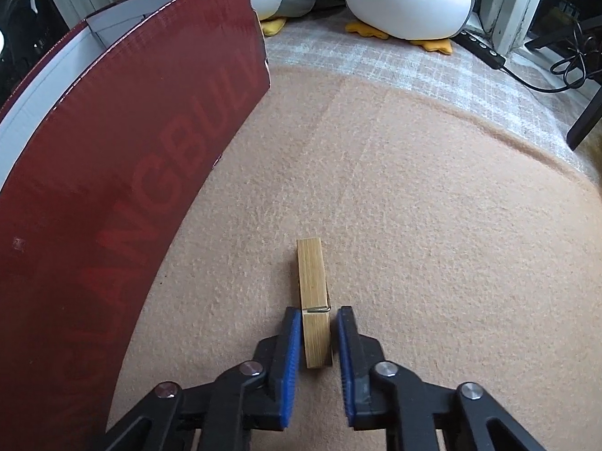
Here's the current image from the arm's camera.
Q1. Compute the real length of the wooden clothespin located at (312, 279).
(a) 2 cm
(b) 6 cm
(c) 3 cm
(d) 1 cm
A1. (b)

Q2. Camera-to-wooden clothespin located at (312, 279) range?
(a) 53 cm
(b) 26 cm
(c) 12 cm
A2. (c)

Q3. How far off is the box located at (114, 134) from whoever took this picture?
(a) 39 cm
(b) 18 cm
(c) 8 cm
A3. (c)

